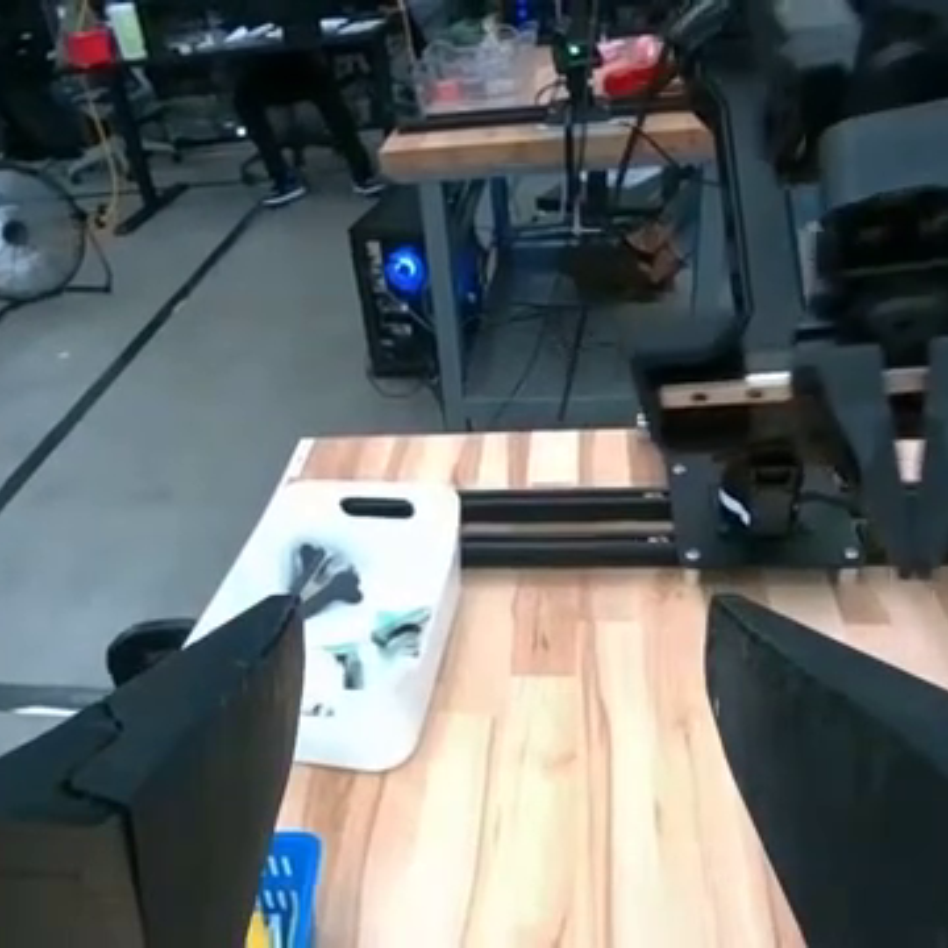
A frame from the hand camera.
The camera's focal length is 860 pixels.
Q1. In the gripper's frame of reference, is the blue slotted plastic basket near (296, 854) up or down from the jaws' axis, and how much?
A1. Down: 26.4 centimeters

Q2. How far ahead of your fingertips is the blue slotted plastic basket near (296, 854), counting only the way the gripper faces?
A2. Approximately 23.9 centimeters

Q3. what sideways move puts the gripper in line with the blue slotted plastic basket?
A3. Left: 7.9 centimeters

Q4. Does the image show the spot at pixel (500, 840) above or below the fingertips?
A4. Below

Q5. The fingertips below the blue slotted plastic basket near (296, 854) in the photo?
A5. No

